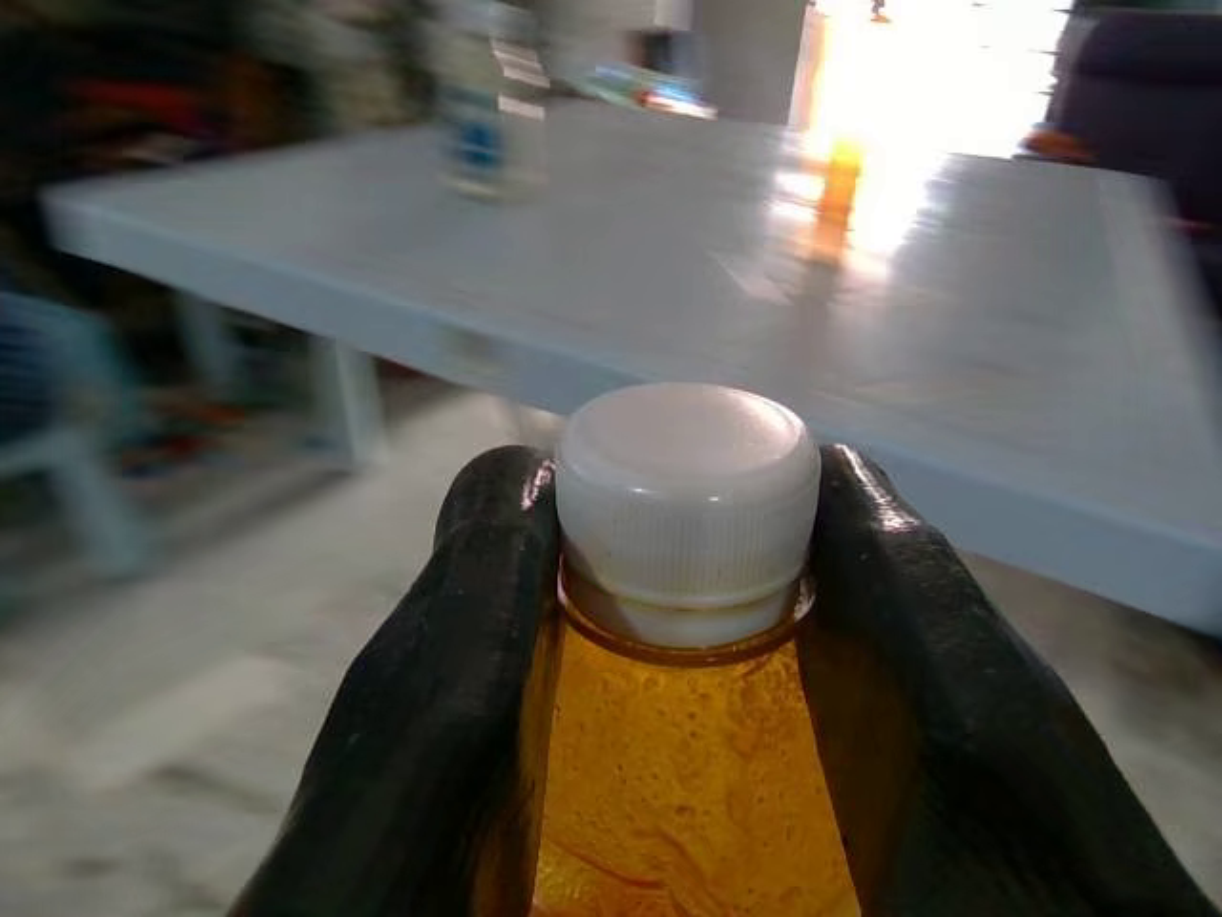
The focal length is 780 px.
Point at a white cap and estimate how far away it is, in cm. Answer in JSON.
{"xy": [684, 482], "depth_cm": 7.4}
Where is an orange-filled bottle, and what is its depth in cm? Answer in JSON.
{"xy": [684, 803], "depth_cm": 9.0}
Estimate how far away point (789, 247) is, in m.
0.56
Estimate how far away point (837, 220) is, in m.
0.63
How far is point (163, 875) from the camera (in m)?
0.90
